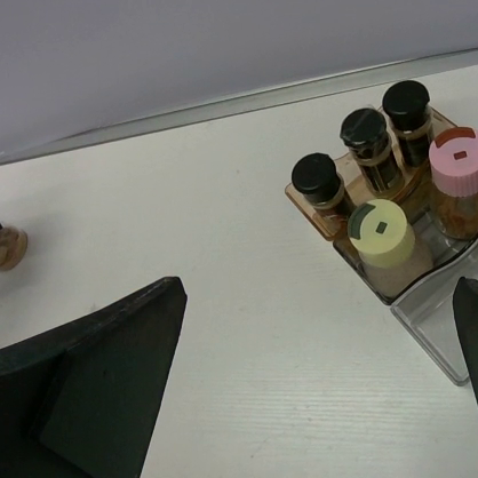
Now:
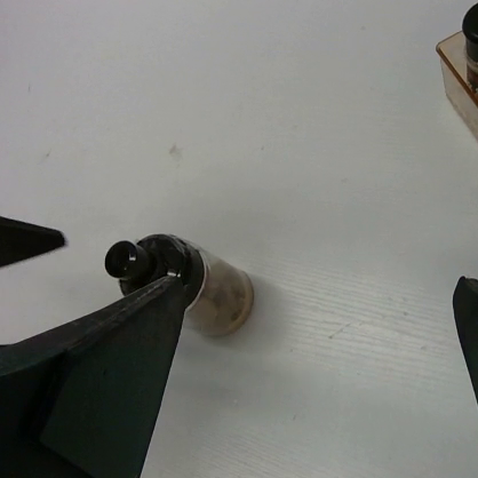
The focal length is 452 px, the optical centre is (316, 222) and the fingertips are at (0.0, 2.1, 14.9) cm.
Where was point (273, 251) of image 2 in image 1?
[193, 386]
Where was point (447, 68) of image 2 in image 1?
[297, 207]
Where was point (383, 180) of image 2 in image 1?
[273, 302]
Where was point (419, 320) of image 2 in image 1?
[321, 423]
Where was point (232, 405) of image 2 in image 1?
out of view
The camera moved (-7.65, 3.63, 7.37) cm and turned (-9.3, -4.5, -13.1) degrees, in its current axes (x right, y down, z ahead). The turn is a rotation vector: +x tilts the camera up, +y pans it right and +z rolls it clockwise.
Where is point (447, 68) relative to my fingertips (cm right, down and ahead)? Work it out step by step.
In image 1: (297, 207)
Lens distortion: small
Corrected for the turn = (297, 207) rotated by (9.3, 4.5, 13.1) degrees = (345, 133)
Disparity in x = 345 - 447 = -102 px
Pixels from centre = 345 - 316 = 29 px
Depth = (focal length × move right - pixels from centre × move ahead) / disparity = (452 × (-7.65) - 29 × 7.37) / (-102) = (-3457.8 - 213.73) / (-102) = -3671.53 / (-102) = 36.0 cm
Right of the camera = (x - centre x) × depth / focal length = (447 - 316) × 36.0 / 452 = 10.4 cm
Down from the camera = (y - centre y) × depth / focal length = (68 - 222) × 36.0 / 452 = -12.3 cm
From the fingertips = (right, down, depth) - fingertips = (10.4, -12.3, 36.0) - (0.0, 2.1, 14.9) = (10.4, -14.4, 21.1) cm
Between the fingers? no
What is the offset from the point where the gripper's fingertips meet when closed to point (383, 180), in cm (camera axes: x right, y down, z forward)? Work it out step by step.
In image 1: (273, 302)
Lens distortion: small
Corrected for the turn = (273, 302) rotated by (9.3, 4.5, 13.1) degrees = (300, 221)
Disparity in x = 300 - 383 = -83 px
Pixels from centre = 300 - 316 = -16 px
Depth = (focal length × move right - pixels from centre × move ahead) / disparity = (452 × (-7.65) - (-16) × 7.37) / (-83) = (-3457.8 - (-117.92)) / (-83) = -3339.88 / (-83) = 40.2 cm
Right of the camera = (x - centre x) × depth / focal length = (383 - 316) × 40.2 / 452 = 6.0 cm
Down from the camera = (y - centre y) × depth / focal length = (180 - 222) × 40.2 / 452 = -3.7 cm
From the fingertips = (right, down, depth) - fingertips = (6.0, -3.7, 40.2) - (0.0, 2.1, 14.9) = (6.0, -5.8, 25.3) cm
Between the fingers? no
